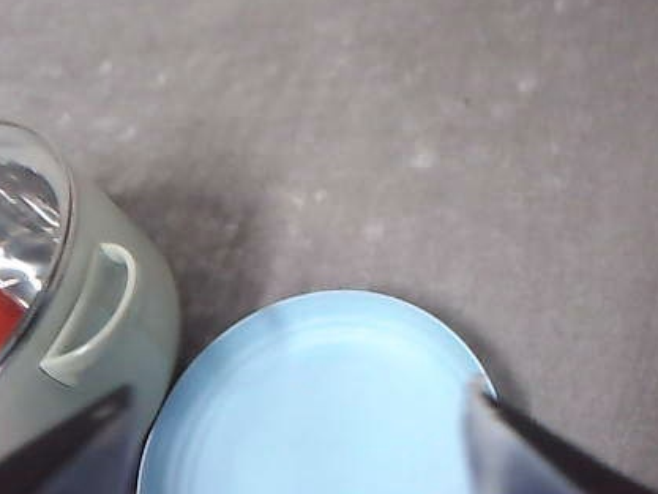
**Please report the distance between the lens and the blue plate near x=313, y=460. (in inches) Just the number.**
15.3

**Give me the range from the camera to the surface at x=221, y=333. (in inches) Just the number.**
18.3

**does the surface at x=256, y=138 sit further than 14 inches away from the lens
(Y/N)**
Y.

